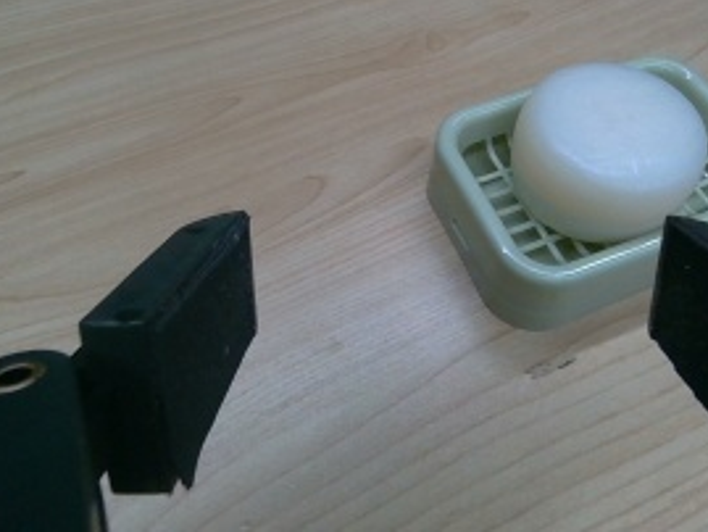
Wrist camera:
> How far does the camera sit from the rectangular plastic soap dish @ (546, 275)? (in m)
0.19 meters
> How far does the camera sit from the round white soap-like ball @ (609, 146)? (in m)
0.19 meters
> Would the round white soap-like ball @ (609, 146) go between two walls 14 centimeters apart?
yes
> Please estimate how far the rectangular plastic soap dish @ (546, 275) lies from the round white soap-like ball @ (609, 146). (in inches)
2 inches
